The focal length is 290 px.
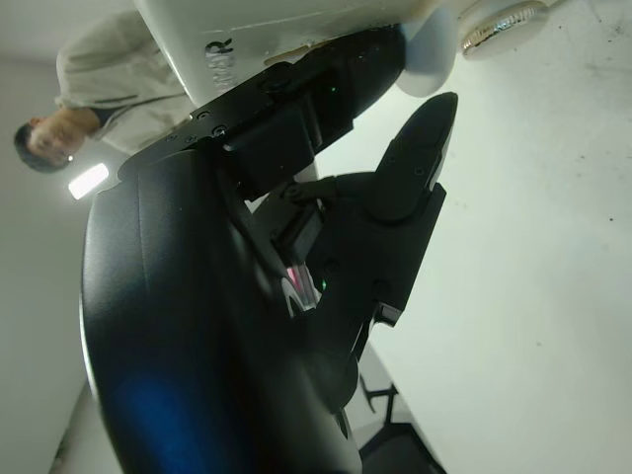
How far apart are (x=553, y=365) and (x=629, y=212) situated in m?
0.13

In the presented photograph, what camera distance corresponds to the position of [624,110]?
106 millimetres

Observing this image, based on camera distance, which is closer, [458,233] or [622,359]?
[622,359]

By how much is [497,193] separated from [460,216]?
0.04 m

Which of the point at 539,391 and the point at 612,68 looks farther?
the point at 539,391

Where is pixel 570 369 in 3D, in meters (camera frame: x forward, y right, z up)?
(0.181, 0.165, -0.088)

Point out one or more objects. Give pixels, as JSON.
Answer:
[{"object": "white lever knob", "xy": [429, 49]}]

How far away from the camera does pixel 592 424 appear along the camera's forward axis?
17.7 centimetres

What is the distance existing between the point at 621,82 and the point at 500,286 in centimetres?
14.7

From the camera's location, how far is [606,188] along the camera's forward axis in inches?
4.88

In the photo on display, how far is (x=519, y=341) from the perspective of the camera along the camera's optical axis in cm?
21.5

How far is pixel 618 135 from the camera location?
0.366ft

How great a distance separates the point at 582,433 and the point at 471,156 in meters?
0.20

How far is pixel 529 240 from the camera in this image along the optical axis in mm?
173

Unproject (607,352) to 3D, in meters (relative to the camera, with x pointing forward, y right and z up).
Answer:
(0.152, 0.161, -0.066)

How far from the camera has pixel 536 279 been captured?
18.0 cm

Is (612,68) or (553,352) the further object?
(553,352)

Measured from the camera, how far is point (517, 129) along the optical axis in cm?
15.3
